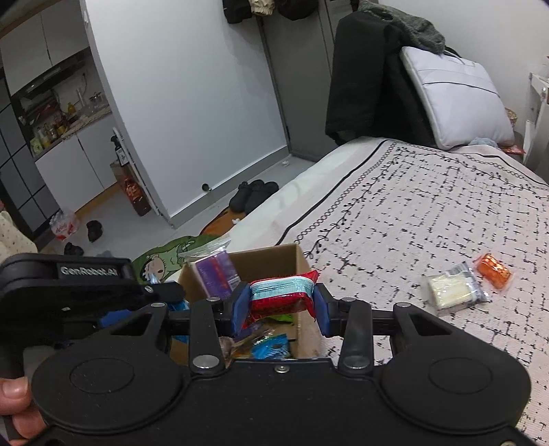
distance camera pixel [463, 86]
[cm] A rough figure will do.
Roughly 45 cm.

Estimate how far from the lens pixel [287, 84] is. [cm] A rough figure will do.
It's roughly 133 cm from the lens.

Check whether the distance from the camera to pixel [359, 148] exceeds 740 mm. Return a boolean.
False

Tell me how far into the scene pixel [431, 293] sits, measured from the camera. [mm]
Close to 273 mm.

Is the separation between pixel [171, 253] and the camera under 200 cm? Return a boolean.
True

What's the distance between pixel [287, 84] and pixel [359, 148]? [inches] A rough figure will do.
Around 39 in, point to point.

